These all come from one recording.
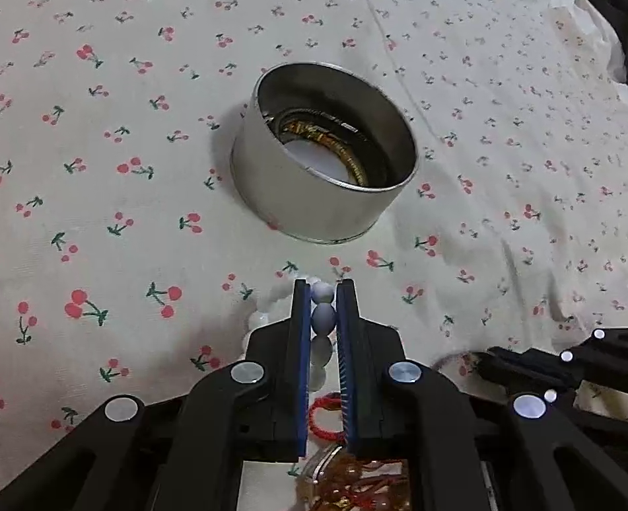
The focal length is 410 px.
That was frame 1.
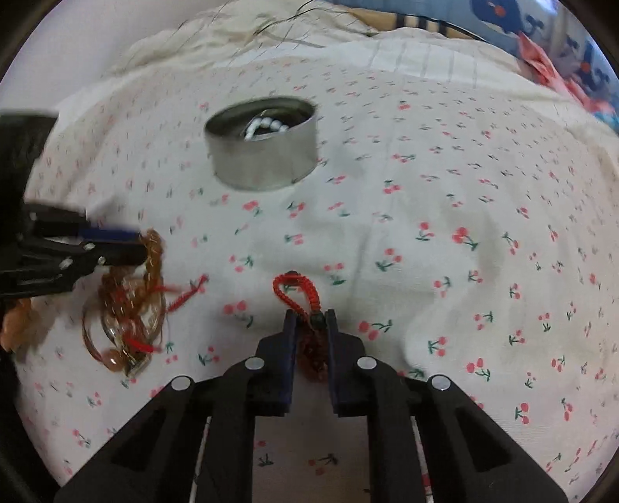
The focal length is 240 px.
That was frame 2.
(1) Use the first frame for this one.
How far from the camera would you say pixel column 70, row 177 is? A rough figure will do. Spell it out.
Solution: Seventeen centimetres.
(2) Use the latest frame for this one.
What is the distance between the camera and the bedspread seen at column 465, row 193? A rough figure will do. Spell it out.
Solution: Fifteen centimetres.
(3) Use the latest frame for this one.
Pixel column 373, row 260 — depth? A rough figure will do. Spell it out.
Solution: Thirteen centimetres.
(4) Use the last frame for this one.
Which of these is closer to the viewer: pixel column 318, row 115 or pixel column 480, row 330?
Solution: Pixel column 480, row 330.
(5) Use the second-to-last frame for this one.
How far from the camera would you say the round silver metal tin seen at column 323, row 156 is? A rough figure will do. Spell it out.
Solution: Twenty-five centimetres.
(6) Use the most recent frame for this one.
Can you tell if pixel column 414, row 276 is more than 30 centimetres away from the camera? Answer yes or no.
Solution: No.
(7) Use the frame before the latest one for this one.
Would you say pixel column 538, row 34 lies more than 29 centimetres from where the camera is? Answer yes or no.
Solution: Yes.
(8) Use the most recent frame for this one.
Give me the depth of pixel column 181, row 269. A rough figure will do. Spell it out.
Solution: Fourteen centimetres.
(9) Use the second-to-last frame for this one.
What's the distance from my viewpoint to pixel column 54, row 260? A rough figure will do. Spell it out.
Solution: Fifteen centimetres.
